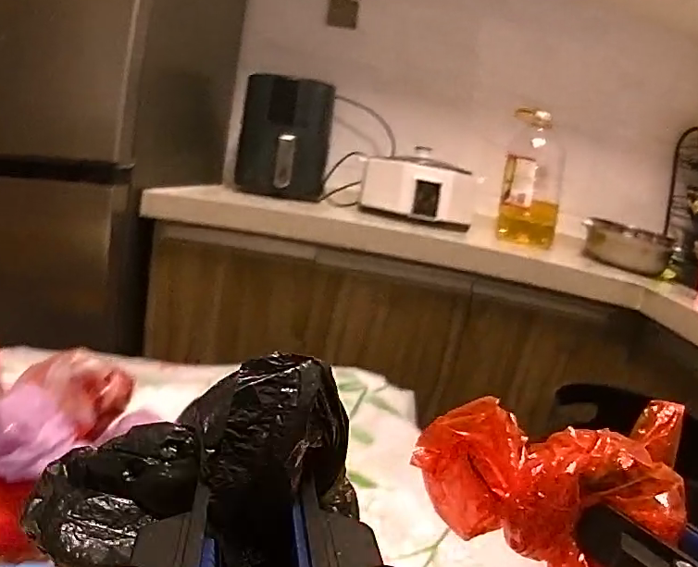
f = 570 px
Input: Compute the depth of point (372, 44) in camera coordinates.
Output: ~1.47 meters
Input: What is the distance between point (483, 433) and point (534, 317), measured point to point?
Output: ~0.88 meters
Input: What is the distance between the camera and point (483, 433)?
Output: ~0.20 meters
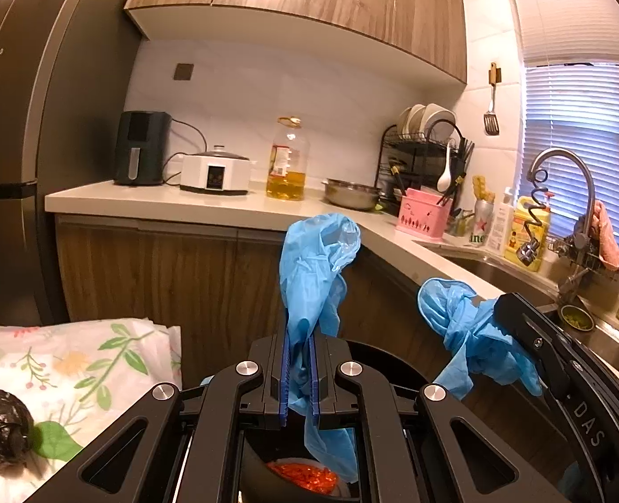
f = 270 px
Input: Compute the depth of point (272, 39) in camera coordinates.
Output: ~0.93 meters
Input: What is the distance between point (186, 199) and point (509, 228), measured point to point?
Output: ~1.03 meters
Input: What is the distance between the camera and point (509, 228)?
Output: ~0.72 meters
